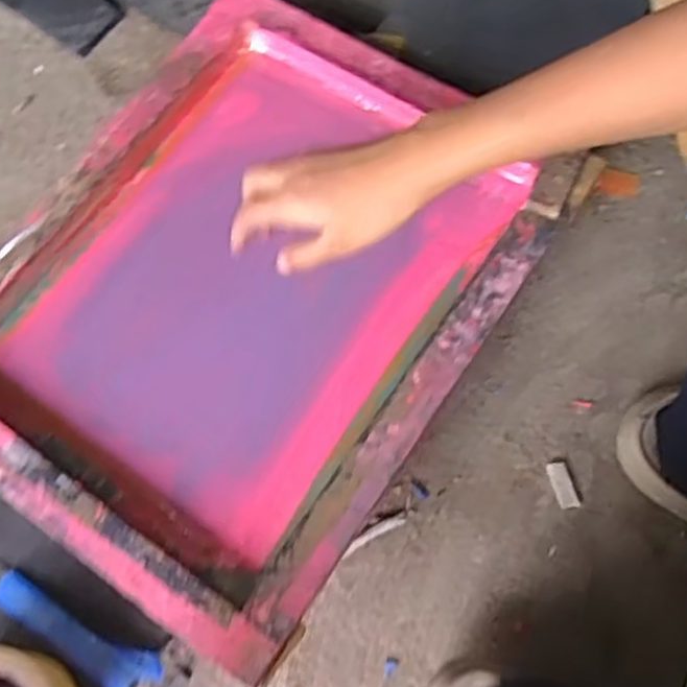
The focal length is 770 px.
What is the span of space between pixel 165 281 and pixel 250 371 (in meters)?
0.098

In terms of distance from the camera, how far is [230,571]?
53.5 centimetres

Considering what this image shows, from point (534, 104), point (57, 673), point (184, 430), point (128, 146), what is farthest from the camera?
point (128, 146)

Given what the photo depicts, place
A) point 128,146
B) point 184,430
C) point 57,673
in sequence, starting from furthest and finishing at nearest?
point 128,146 > point 184,430 > point 57,673

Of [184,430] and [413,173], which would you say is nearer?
[413,173]

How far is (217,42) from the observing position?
2.245ft

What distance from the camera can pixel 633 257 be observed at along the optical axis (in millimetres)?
701

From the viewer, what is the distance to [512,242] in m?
0.592

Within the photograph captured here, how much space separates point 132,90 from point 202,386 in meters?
0.344

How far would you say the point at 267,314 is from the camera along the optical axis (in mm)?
621

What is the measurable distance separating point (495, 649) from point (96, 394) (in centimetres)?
35.4

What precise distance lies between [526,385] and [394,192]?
29.2 cm

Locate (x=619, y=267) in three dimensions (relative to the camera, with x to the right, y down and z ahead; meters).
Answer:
(0.242, -0.066, 0.696)

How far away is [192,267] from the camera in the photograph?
2.012 ft

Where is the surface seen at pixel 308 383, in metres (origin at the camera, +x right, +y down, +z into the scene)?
(-0.029, 0.032, 0.614)

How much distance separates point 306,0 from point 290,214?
1.421 feet

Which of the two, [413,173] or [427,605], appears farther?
[427,605]

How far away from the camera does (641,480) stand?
62.0 centimetres

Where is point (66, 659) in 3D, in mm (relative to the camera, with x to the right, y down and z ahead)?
(-188, 214, 515)

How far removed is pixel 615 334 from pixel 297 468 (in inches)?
11.67

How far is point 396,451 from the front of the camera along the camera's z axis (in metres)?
0.538

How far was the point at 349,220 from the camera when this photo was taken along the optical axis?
43.4 centimetres

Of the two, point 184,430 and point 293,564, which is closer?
point 293,564
